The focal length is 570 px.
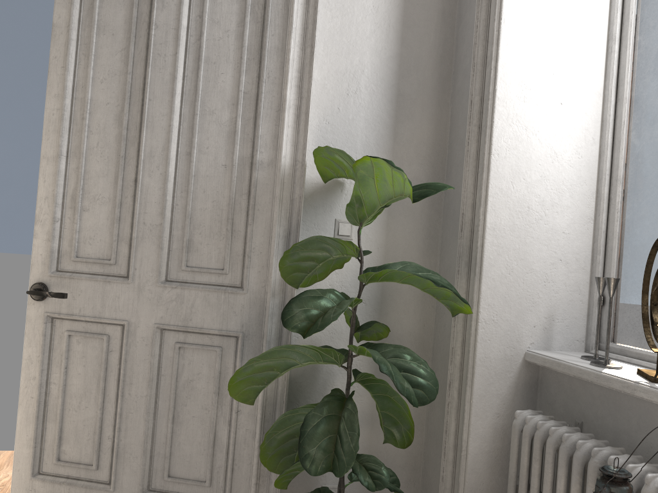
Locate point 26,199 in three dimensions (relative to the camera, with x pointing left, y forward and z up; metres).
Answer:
(20.73, 39.07, 3.58)

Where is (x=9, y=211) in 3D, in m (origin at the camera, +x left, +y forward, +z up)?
(21.73, 38.81, 2.72)

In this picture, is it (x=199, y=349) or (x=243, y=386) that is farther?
(x=199, y=349)

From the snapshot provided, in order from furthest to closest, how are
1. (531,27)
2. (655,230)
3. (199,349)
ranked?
(199,349) > (531,27) > (655,230)

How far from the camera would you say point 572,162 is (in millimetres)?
2156

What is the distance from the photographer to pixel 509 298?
2093 millimetres

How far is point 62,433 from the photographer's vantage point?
239 centimetres

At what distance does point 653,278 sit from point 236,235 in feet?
5.02

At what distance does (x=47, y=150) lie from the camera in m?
2.42

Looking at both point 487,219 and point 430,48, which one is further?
point 430,48

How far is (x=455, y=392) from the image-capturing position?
7.00 feet

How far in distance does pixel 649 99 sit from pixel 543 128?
0.36 metres

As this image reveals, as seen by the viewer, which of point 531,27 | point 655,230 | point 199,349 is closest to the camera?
point 655,230

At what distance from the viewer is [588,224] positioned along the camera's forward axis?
2.18m

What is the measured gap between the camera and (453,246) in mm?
2293

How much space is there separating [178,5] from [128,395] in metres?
1.61

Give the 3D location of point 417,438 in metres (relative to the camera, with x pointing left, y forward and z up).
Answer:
(-0.37, 2.40, -0.79)

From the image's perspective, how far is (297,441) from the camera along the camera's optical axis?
6.86 ft

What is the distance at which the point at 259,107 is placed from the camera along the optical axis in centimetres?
227

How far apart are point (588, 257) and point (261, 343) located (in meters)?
1.30

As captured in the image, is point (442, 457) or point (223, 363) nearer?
point (442, 457)

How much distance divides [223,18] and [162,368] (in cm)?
145

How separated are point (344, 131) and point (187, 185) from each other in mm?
675
